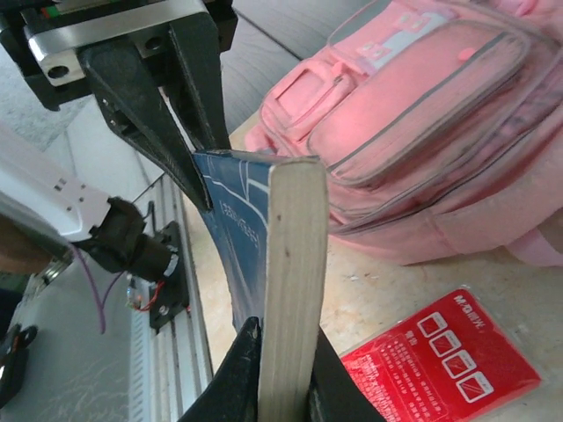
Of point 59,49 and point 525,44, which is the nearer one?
point 59,49

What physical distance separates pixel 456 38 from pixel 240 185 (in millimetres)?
369

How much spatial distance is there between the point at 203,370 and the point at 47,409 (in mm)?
349

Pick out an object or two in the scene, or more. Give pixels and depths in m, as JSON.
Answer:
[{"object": "book", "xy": [295, 264], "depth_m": 0.063}]

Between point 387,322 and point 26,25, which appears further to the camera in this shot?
point 387,322

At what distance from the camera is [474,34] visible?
337mm

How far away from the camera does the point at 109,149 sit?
28.20 inches

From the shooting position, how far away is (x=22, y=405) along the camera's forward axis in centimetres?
59.6

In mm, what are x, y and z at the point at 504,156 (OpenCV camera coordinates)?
(160, -39, 247)

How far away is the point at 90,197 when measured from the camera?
44.3cm

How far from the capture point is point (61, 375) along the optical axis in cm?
57.5

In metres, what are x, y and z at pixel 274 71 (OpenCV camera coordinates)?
(-0.017, -0.290, 0.716)

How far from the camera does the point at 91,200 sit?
44.3 cm

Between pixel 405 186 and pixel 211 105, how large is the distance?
0.21 meters

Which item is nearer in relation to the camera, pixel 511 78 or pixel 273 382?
pixel 273 382

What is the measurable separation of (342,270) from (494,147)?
0.583 feet

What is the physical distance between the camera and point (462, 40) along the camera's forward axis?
342 millimetres

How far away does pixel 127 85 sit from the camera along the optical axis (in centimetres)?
13.3
